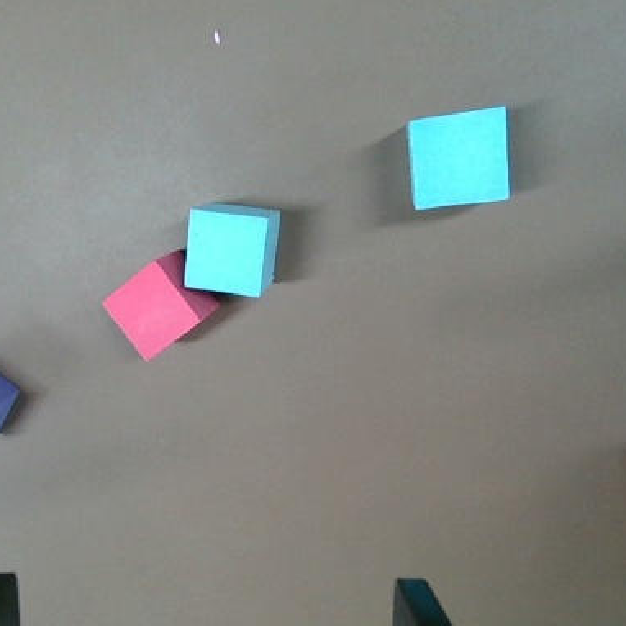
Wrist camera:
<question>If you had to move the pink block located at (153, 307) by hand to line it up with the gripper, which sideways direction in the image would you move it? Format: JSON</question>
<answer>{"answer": "right"}</answer>
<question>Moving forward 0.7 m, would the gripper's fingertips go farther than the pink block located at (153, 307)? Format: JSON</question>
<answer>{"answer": true}</answer>
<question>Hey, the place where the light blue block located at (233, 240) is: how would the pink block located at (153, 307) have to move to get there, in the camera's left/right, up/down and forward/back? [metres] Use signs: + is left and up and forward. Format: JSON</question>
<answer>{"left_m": -0.064, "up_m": 0.046, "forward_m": -0.032}</answer>
